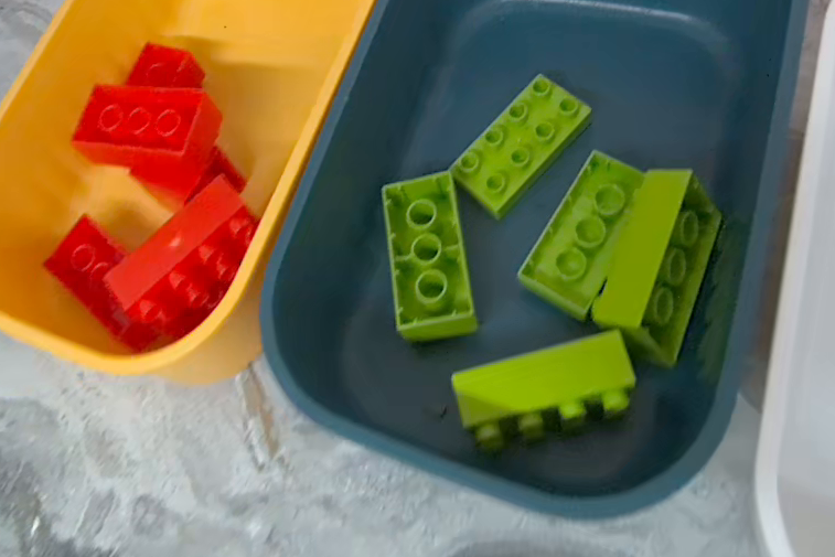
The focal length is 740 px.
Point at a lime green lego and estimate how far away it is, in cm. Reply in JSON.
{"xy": [544, 119], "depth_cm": 34.2}
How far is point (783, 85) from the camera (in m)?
0.26
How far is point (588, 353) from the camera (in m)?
0.27
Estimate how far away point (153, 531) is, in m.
0.33
